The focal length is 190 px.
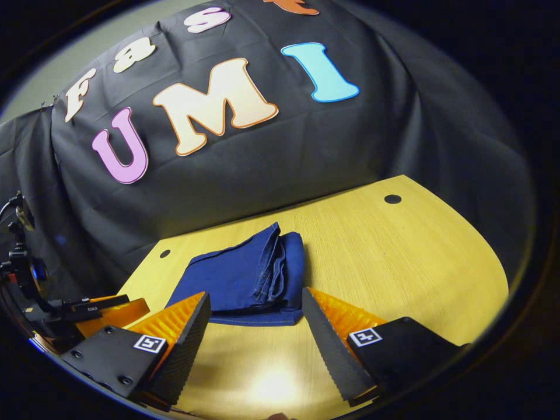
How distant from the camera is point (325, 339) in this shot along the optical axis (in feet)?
0.274

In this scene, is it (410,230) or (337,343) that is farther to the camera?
(410,230)

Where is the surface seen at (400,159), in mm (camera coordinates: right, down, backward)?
(493, -228, -615)

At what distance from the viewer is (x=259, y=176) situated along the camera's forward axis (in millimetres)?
609

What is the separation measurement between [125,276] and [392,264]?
129.1 centimetres

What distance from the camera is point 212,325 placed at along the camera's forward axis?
1.082 feet

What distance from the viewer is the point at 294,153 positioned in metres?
0.574

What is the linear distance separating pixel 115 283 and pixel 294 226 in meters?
1.149

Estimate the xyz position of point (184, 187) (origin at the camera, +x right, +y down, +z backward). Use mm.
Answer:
(-334, -93, -598)

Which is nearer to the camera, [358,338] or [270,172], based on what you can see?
[358,338]

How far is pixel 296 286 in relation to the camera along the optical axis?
1.041 ft

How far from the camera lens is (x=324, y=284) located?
377 millimetres

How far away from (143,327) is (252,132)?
0.583 meters

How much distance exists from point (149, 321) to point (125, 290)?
0.737m

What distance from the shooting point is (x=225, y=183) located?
609mm

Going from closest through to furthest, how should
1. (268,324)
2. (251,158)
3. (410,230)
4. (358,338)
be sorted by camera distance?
(358,338) → (268,324) → (410,230) → (251,158)

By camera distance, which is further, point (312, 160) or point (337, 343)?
point (312, 160)

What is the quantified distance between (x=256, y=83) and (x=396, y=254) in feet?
2.139

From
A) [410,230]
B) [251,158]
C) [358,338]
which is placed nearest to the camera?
[358,338]

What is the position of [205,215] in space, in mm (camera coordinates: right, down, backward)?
(-282, 23, -668)

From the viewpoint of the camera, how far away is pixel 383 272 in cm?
34.7

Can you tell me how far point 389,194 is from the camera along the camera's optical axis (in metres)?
0.600

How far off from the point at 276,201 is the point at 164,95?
59.6cm
